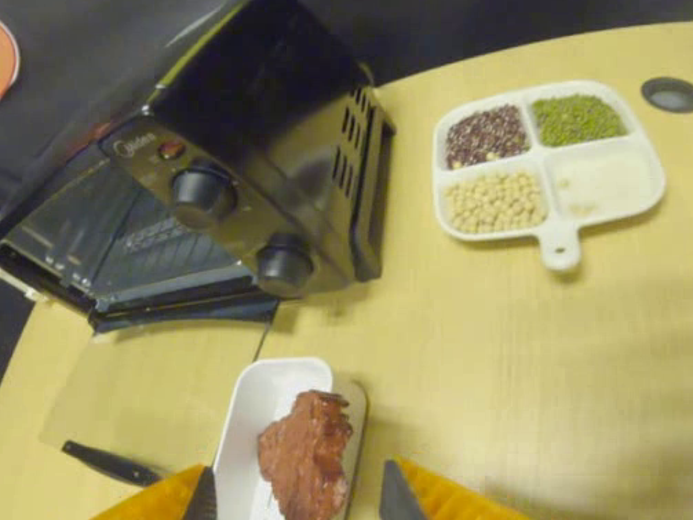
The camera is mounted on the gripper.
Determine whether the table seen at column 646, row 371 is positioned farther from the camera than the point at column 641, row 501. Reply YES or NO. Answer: YES
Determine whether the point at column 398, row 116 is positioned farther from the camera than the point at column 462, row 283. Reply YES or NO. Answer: YES
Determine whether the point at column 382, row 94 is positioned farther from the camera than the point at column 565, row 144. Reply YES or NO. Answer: YES
